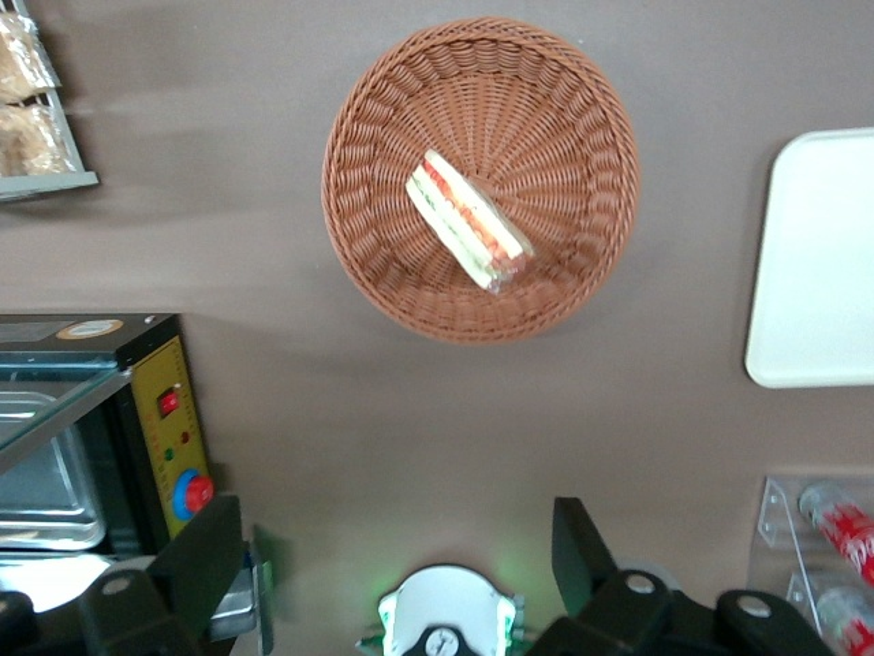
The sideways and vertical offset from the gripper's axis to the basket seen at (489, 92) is 6 cm right and 22 cm up.
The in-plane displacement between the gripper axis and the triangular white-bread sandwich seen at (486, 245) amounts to 5 cm right and 8 cm up.
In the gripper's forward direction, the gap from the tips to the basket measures 37 cm.
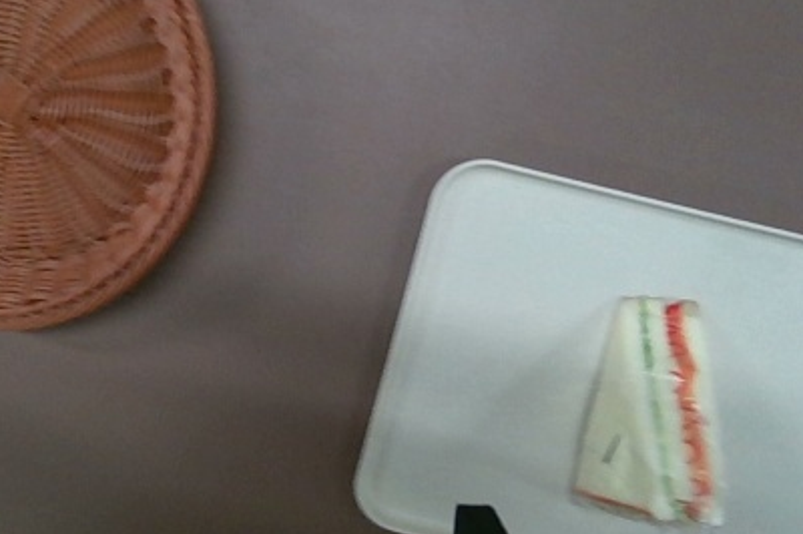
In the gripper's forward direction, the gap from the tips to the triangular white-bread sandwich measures 28 cm.
